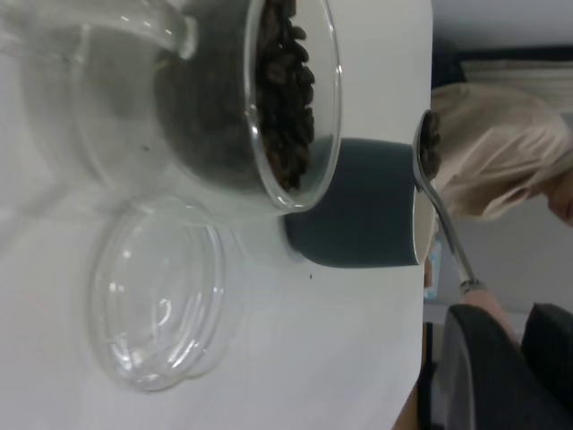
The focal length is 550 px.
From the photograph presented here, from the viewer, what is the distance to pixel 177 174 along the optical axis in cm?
25.5

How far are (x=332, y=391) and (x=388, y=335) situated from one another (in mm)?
212

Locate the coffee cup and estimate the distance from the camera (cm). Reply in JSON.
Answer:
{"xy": [363, 206], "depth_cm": 34.0}

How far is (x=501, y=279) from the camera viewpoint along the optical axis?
1648mm

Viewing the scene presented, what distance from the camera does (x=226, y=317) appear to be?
31.1cm

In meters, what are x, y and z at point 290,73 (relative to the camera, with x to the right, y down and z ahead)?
(-0.001, -0.056, 0.207)

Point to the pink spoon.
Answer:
(449, 233)

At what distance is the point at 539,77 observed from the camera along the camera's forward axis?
1.327 m

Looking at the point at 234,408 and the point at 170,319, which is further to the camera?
the point at 234,408

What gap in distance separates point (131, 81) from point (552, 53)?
133.1 cm

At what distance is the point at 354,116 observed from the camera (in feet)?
1.653

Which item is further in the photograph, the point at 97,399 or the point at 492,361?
the point at 97,399

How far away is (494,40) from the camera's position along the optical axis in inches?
49.90

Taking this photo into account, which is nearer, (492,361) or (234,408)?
(492,361)

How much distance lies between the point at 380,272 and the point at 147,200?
0.434m

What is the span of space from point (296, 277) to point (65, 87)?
9.30 inches

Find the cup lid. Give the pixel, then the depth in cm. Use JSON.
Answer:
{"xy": [157, 300], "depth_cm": 25.0}

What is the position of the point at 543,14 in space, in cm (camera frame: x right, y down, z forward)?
(50.1, -41.5, 110.9)

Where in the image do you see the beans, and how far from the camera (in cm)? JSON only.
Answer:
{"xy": [282, 89], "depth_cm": 20.4}

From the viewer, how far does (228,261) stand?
1.009 ft

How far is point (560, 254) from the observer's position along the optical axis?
62.22 inches
